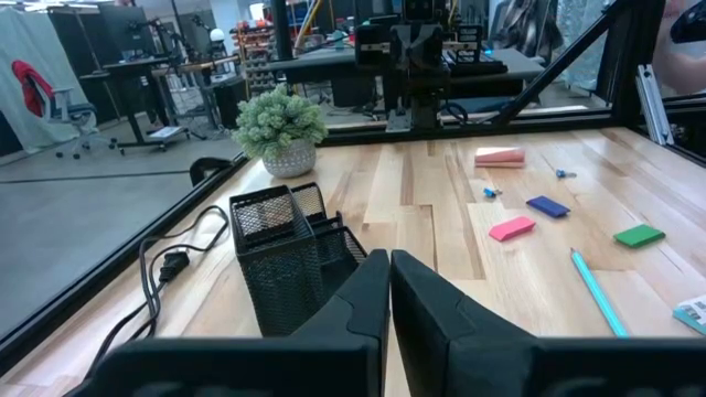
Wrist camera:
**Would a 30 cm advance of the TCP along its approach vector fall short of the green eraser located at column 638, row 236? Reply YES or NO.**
NO

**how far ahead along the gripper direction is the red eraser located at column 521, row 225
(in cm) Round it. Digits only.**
28

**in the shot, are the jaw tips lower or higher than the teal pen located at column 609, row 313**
higher

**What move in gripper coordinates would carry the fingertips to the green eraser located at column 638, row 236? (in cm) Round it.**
right 28; down 10; forward 24

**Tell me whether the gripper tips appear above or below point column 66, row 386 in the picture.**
above

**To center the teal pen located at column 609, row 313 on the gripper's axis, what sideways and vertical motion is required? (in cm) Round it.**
right 19; down 13

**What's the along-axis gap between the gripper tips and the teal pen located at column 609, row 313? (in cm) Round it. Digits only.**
14

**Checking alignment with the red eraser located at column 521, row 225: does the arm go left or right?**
right

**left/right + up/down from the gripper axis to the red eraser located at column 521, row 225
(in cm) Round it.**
right 18; down 11

